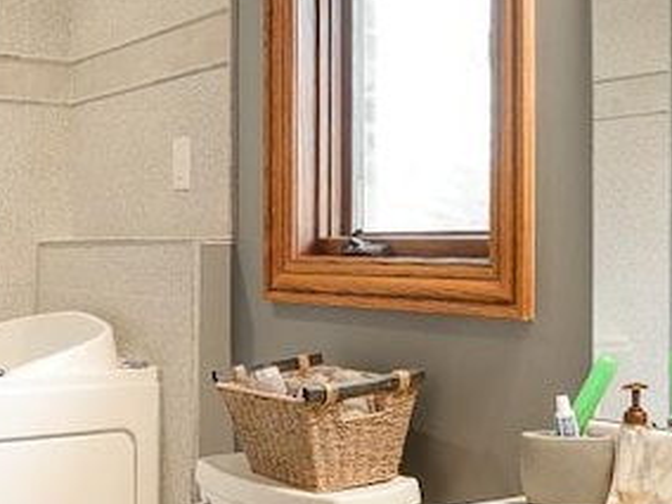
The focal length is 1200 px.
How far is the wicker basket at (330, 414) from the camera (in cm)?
189.6
